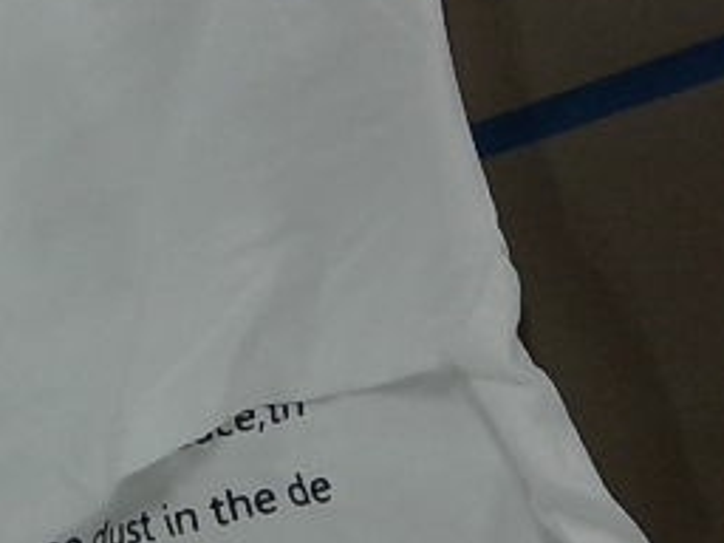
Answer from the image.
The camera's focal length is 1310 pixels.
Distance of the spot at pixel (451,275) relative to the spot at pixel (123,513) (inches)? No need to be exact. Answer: 5 inches
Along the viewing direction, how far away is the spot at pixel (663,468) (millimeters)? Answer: 326 millimeters
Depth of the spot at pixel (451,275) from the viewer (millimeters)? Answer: 332 millimeters
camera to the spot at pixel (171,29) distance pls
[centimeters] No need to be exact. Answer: 37 centimeters
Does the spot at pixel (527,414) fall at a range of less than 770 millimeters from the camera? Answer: yep
